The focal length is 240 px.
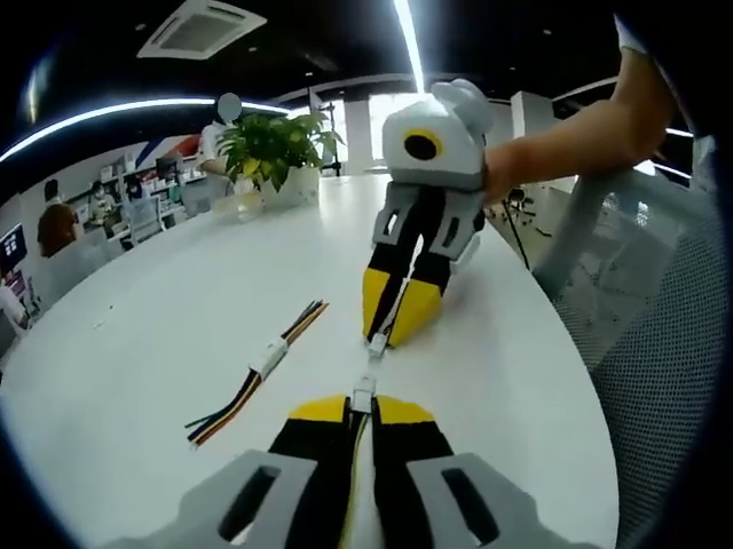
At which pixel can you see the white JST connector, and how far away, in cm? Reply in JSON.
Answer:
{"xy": [363, 396], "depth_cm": 12.7}

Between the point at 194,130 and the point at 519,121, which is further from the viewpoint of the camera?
the point at 194,130

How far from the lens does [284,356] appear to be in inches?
6.45

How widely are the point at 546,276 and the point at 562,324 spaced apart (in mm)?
88

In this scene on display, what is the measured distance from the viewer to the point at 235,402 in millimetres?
125

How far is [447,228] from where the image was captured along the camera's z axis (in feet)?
0.548

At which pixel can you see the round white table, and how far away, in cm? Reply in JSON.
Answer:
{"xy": [160, 332], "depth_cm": 18.7}

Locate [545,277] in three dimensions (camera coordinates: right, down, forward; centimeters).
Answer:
(21.7, -0.9, 22.9)

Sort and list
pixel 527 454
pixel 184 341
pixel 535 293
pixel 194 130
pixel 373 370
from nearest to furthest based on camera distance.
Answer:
1. pixel 527 454
2. pixel 373 370
3. pixel 184 341
4. pixel 535 293
5. pixel 194 130

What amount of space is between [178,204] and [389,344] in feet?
13.574

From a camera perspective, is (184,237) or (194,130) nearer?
(184,237)

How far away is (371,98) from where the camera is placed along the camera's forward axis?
176.42 inches

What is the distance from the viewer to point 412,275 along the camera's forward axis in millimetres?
162

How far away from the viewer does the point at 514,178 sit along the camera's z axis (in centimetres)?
19.9

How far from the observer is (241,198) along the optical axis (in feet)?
1.931

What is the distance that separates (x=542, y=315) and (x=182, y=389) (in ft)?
1.007

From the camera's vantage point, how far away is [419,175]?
0.172 metres

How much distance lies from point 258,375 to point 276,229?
39.8cm

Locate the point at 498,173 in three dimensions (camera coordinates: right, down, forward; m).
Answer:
(0.127, -0.105, 0.184)
